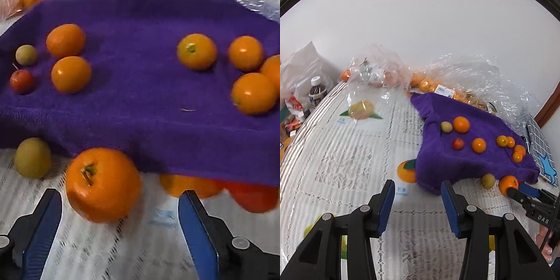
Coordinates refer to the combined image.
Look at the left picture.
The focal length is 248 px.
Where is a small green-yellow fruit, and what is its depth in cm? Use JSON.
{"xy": [32, 157], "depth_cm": 15.5}
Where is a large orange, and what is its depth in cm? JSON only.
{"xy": [102, 184], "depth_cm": 12.1}
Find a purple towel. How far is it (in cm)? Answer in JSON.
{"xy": [135, 118], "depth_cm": 13.9}
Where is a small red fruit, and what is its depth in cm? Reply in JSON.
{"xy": [22, 81], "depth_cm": 21.2}
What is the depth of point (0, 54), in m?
0.24
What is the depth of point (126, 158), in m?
0.14
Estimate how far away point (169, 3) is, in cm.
26.0
